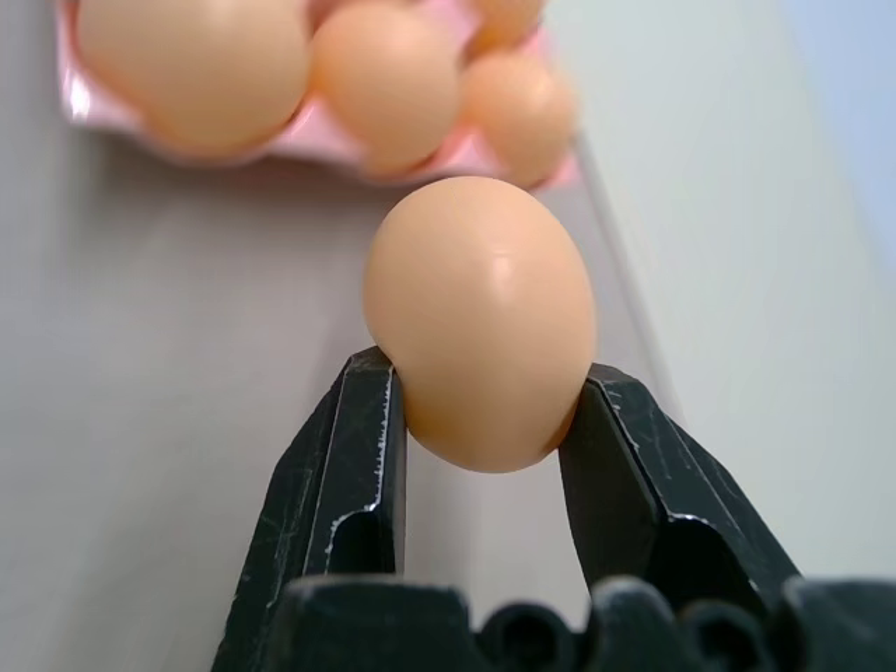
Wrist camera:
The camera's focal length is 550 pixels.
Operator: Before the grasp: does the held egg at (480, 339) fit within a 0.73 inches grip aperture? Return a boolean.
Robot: False
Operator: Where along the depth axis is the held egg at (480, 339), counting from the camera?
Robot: Maybe 7.7 centimeters.
